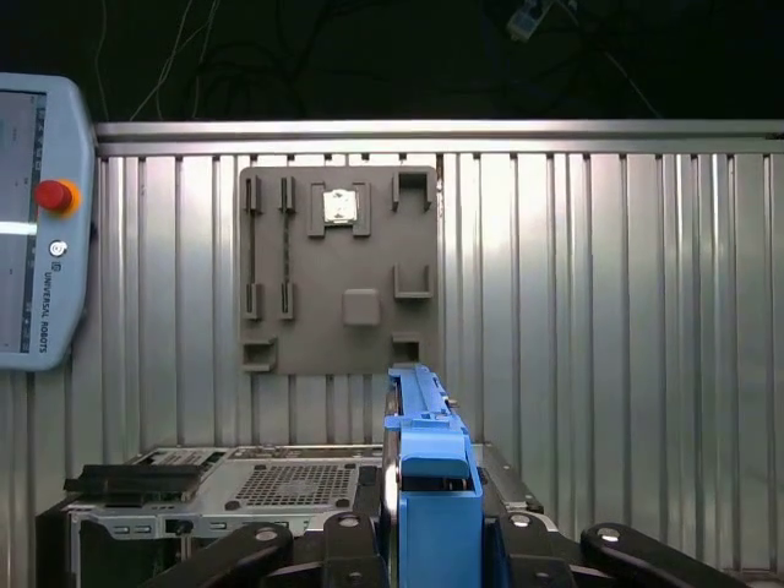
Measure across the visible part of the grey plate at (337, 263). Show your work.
Physical size ≈ 21.8 cm
Edge pixels: (339, 167), (339, 374)
Size in the image = 374 - 167 = 207 px
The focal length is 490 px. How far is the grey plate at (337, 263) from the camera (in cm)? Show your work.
Distance from the camera = focal length × physical size / size in the image = 490 × 21.8 / 207 = 51.6 cm
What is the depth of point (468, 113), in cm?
136.0
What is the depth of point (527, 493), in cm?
36.9
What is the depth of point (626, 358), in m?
0.522
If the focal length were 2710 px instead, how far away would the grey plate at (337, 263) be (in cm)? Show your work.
Distance from the camera = focal length × physical size / size in the image = 2710 × 21.8 / 207 = 285.4 cm
